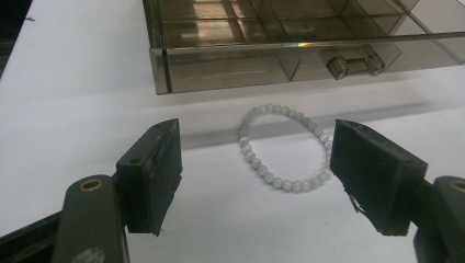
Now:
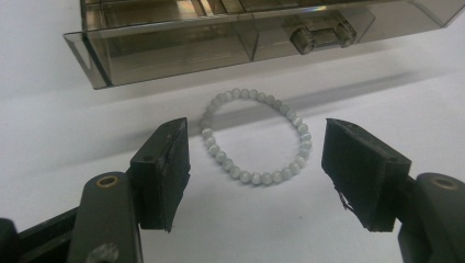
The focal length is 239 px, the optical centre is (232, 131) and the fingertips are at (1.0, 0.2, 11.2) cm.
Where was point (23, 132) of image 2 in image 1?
[84, 125]
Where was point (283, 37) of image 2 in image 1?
[320, 64]
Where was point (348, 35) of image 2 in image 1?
[377, 66]
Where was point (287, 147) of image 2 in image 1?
[315, 160]
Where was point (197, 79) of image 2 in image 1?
[235, 92]
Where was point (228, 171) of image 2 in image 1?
[263, 176]
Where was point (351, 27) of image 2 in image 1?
[380, 60]
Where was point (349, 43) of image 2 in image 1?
[378, 72]
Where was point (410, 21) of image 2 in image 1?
[431, 57]
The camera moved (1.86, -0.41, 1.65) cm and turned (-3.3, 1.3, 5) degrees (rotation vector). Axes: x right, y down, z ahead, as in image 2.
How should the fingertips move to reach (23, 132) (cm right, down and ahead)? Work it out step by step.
Same point in image 1: (84, 125)
Lens distortion: small
With the camera's turn undone = (84, 125) rotated by (3.3, -1.3, -5) degrees = (76, 124)
Shift in x = 76 - 23 = 53 px
Pixels from centre = 76 - 232 = -156 px
Depth = (focal length * move right - pixels from centre * move ahead) / shift = (239 * 1.86 - (-156) * 1.65) / 53 = (444.54 - (-257.4)) / 53 = 701.94 / 53 = 13.2 cm
Right of the camera: about -11.7 cm
Down from the camera: about 0.0 cm
From the fingertips = (right, down, depth) - fingertips = (-11.7, 0.0, 13.2) - (1.0, 0.2, 11.2) = (-12.7, -0.2, 2.0) cm
Between the fingers? no
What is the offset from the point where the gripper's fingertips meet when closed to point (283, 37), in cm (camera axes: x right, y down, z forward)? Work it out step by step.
Same point in image 1: (320, 64)
Lens distortion: small
With the camera's turn undone = (320, 64) rotated by (3.3, -1.3, -5) degrees = (309, 42)
Shift in x = 309 - 283 = 26 px
Pixels from centre = 309 - 232 = 77 px
Depth = (focal length * move right - pixels from centre * move ahead) / shift = (239 * 1.86 - 77 * 1.65) / 26 = (444.54 - 127.05) / 26 = 317.49 / 26 = 12.2 cm
Right of the camera = (x - centre x) * depth / focal length = (283 - 232) * 12.2 / 239 = 2.6 cm
Down from the camera = (y - centre y) * depth / focal length = (37 - 131) * 12.2 / 239 = -4.8 cm
From the fingertips = (right, down, depth) - fingertips = (2.6, -4.8, 12.2) - (1.0, 0.2, 11.2) = (1.6, -5.0, 1.0) cm
Between the fingers? no
